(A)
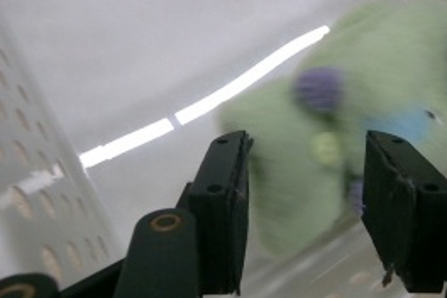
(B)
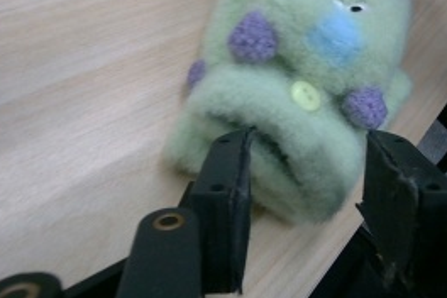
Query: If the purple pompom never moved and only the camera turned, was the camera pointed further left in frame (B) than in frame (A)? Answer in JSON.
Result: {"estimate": "no"}
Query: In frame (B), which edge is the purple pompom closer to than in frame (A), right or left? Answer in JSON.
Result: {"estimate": "left"}
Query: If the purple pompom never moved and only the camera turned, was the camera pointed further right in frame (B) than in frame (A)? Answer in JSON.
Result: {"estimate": "yes"}
